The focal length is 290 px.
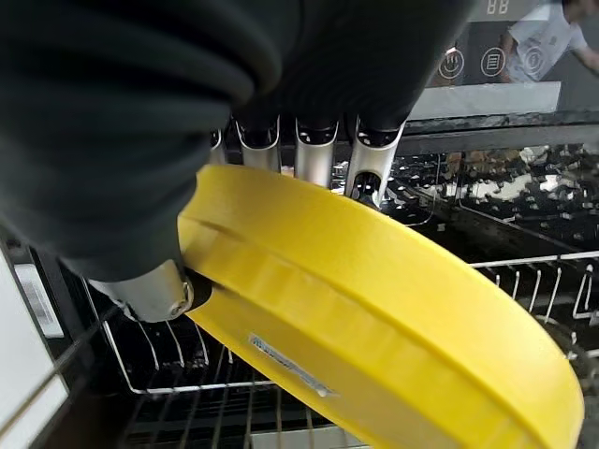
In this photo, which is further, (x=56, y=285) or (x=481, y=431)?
(x=56, y=285)

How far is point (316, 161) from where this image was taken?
0.121 metres

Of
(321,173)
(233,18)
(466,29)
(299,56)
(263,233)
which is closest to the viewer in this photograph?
(233,18)

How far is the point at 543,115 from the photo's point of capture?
7.84 inches

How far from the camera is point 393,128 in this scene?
0.102m

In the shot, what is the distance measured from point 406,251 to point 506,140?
186 millimetres

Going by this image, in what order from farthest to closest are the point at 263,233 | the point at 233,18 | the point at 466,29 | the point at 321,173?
the point at 466,29
the point at 321,173
the point at 263,233
the point at 233,18

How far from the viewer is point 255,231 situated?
0.089m

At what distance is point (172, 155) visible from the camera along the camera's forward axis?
0.192 ft

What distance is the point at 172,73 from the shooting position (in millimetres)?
47

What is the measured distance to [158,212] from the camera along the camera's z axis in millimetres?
66

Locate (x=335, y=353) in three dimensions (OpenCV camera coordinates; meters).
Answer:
(0.014, 0.033, 0.084)

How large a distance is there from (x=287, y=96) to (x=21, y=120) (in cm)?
6.0

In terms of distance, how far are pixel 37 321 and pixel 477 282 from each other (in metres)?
0.272

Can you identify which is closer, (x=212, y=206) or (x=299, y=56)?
(x=299, y=56)

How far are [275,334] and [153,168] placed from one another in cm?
6.7

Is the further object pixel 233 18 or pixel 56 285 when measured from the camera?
pixel 56 285

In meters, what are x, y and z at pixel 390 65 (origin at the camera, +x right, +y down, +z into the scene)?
(0.025, -0.041, 0.069)

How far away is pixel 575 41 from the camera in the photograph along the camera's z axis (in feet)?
0.600

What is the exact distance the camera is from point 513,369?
73 millimetres

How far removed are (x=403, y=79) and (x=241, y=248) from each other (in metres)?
0.063

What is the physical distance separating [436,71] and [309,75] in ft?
0.495

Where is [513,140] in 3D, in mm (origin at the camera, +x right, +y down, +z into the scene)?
(154, -67, 201)
